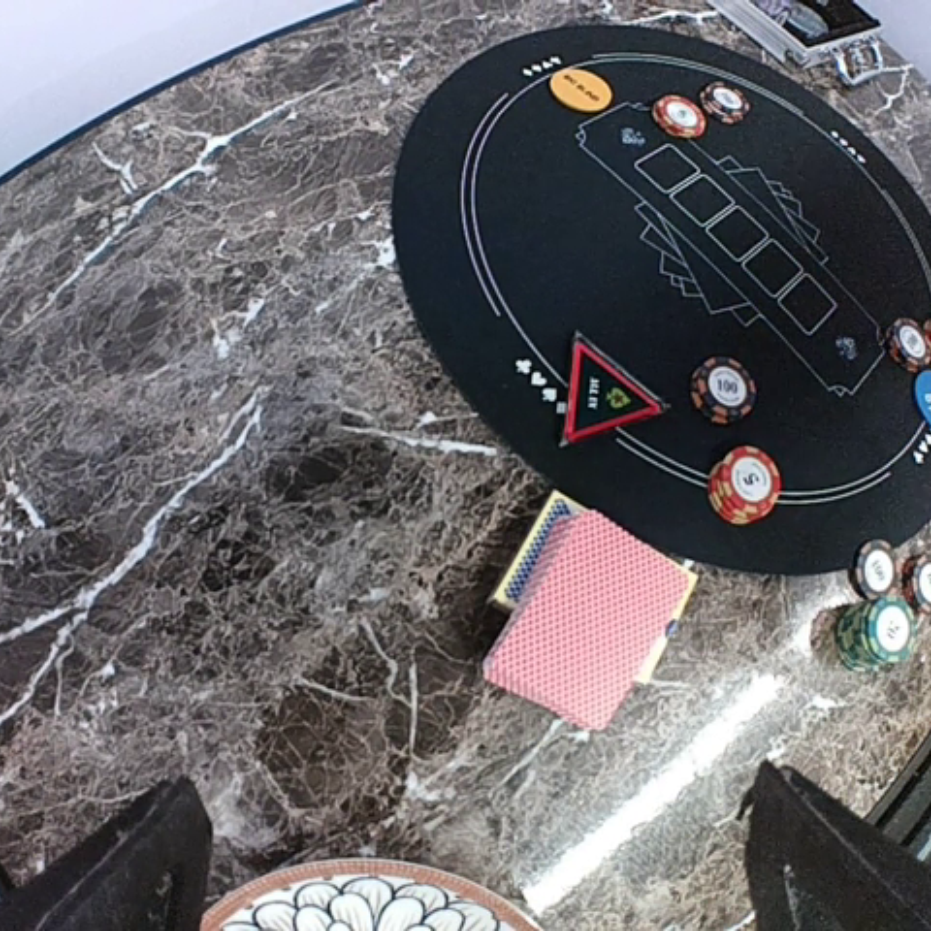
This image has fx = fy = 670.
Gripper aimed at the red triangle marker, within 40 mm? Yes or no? No.
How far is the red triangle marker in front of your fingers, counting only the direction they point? 296 mm.
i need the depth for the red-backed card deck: 306 mm.
